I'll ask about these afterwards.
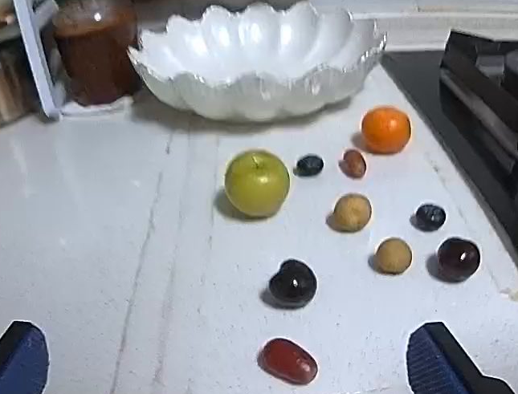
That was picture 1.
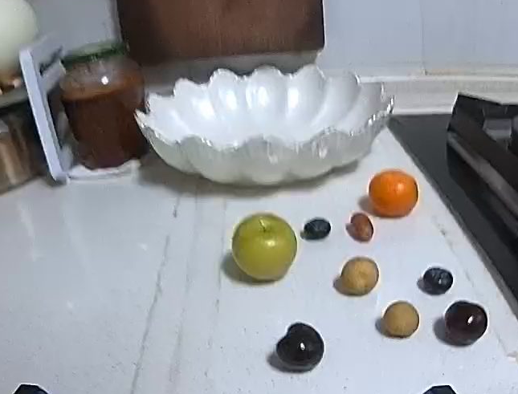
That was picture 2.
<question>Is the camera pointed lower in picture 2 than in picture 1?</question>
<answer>No.</answer>
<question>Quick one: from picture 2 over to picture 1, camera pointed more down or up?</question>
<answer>Down.</answer>
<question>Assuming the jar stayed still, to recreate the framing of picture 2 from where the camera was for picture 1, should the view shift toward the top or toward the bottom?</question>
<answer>Toward the top.</answer>
